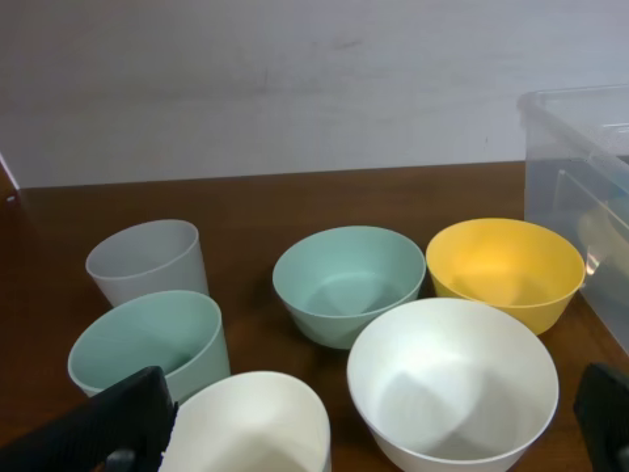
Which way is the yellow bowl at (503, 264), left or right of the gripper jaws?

right

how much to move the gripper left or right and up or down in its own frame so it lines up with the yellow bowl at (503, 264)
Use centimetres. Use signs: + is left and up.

(-11.4, -12.2)

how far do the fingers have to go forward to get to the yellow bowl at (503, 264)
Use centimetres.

26.9

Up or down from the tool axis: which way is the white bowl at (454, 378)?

down

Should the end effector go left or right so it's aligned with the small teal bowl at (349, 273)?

left

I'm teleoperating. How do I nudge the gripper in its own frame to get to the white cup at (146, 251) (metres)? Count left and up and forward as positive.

(0.185, -0.086, 0.226)

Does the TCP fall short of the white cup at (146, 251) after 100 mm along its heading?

Yep.

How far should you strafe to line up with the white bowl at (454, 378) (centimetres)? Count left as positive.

-5.0

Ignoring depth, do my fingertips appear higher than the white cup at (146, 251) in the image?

Nope.

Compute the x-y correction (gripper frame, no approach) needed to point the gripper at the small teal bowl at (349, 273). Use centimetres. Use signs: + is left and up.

(2.8, -13.1)

